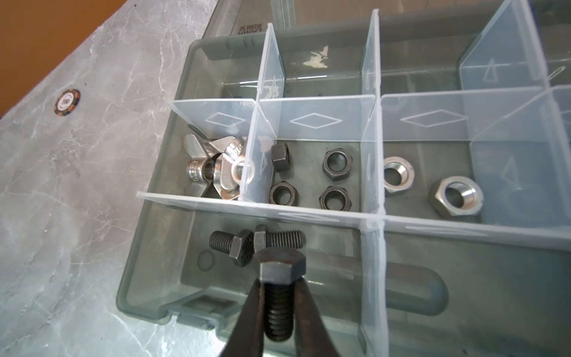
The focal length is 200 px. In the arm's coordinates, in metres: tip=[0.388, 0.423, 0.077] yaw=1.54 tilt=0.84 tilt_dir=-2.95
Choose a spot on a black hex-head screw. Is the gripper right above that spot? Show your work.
Black hex-head screw: at (281, 268)
Where the gripper would land: (276, 287)
Offset right in the image: about 0.006 m
Offset up in the image: about 0.008 m
Image right, in the arm's axes = (cos(yaw), sin(yaw)) = (cos(1.54), sin(1.54)) = (0.031, 1.000)
Image up, in the arm's axes = (-sin(yaw), cos(yaw)) = (-1.000, 0.031)
Move = offset right * image right + offset up * image up = 0.006 * (0.031, 1.000) + 0.008 * (-1.000, 0.031) = (-0.008, 0.006) m
New position = tip + move = (0.388, 0.423) + (-0.008, 0.006) = (0.380, 0.429) m
Length of the move = sqrt((-0.008)^2 + 0.006^2) = 0.010 m
Lined up (within 0.02 m)? 0.010 < 0.02, so yes
